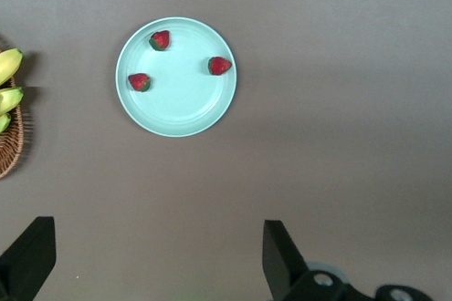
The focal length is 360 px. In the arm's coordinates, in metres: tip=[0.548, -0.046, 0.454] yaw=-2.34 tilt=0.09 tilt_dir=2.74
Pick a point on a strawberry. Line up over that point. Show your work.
Strawberry: at (139, 80)
Where the gripper would land: (167, 99)
Error right in the image ≈ -0.045 m
Error up in the image ≈ 0.035 m
Image right, in the arm's axes = (cos(yaw), sin(yaw)) = (cos(-2.34), sin(-2.34)) = (-0.696, -0.718)
Image up, in the arm's axes = (-sin(yaw), cos(yaw)) = (0.718, -0.696)
Move = error right × image right + error up × image up = -0.045 × (-0.696, -0.718) + 0.035 × (0.718, -0.696) = (0.056, 0.008) m
Goal = tip + move = (0.548, -0.046) + (0.056, 0.008) = (0.604, -0.038) m
Length of the move = √(0.056² + 0.008²) = 0.057 m
Already lined up (within 0.02 m)? 0.057 ≥ 0.02, so no
